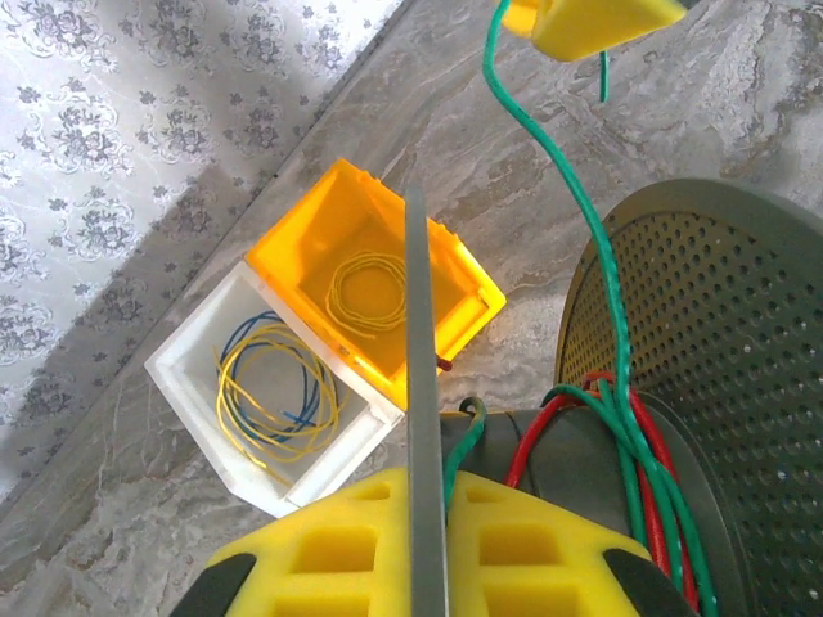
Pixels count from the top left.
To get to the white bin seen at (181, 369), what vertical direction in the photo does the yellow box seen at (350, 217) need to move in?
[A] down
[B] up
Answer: [A] down
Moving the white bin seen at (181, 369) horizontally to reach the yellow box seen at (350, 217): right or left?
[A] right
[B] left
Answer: [A] right
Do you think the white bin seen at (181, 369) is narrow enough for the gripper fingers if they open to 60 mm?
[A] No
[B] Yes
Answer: [A] No
